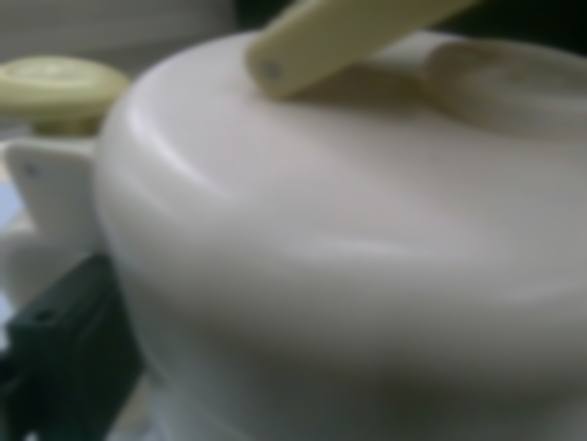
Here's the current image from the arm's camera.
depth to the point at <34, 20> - 112.5 cm.
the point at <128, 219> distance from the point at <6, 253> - 4.4 cm.
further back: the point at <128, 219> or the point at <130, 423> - The point at <130, 423>.
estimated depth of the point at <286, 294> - 3.4 cm.
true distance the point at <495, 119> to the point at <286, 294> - 3.0 cm.
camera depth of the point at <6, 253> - 7.1 cm.
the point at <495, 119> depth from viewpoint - 4.3 cm.
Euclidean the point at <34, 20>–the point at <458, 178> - 140.4 cm.
